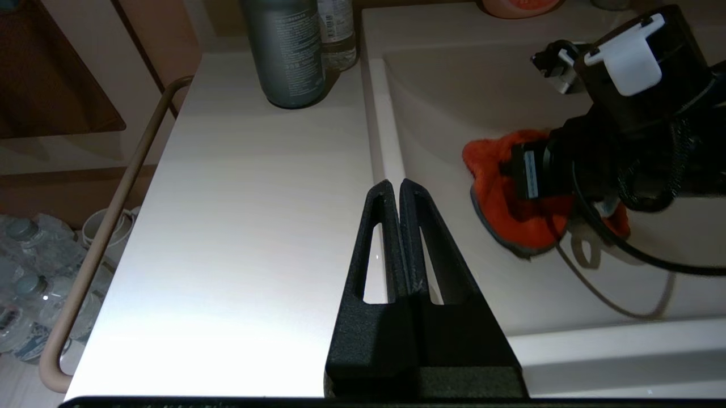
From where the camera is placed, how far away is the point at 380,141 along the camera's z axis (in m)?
0.31

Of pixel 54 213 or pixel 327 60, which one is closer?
pixel 327 60

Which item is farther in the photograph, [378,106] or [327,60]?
[327,60]

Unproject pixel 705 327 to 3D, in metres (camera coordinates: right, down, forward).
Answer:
(0.190, 0.064, 0.202)

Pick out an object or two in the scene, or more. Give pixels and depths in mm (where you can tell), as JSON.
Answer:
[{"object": "rail", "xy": [102, 226]}, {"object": "counter", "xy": [256, 198], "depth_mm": 351}, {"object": "towel", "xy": [498, 187], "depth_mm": 338}]

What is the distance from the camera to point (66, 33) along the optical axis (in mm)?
481

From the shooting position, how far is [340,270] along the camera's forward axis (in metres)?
0.30

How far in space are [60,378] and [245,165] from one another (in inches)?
8.98

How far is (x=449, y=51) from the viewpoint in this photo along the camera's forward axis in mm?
413

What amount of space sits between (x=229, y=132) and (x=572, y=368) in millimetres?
382

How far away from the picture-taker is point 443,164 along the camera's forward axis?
0.41 meters

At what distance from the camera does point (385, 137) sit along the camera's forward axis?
12.21 inches

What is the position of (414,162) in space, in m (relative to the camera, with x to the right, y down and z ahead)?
(0.052, -0.049, 0.373)

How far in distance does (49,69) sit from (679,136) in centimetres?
69.1

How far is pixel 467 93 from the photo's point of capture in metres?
0.44

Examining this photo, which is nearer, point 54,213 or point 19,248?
point 19,248

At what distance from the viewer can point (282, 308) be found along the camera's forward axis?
28.1cm

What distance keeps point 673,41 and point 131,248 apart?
1.340ft
